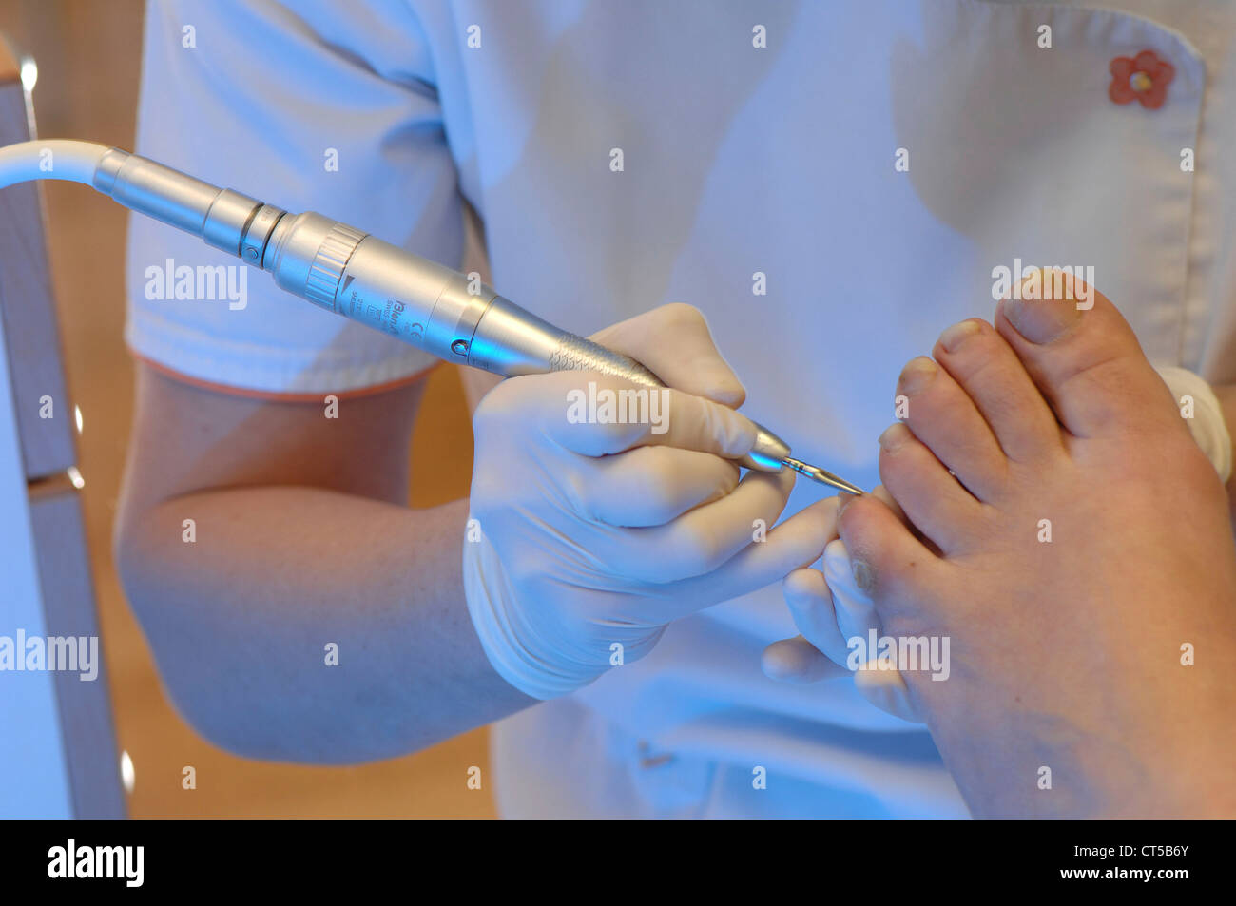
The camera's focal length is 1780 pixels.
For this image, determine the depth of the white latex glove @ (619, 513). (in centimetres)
The white latex glove @ (619, 513) sits about 35.6 cm away.
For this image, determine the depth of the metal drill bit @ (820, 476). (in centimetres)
The metal drill bit @ (820, 476) sits about 37.2 cm away.
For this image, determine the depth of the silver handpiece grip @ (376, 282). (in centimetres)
The silver handpiece grip @ (376, 282) sits about 34.1 cm away.
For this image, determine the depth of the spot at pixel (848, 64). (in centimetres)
The spot at pixel (848, 64) sits about 40.5 cm away.
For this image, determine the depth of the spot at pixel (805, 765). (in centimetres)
The spot at pixel (805, 765) sits about 43.0 cm away.
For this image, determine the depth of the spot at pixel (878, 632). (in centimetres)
The spot at pixel (878, 632) sits about 38.1 cm away.
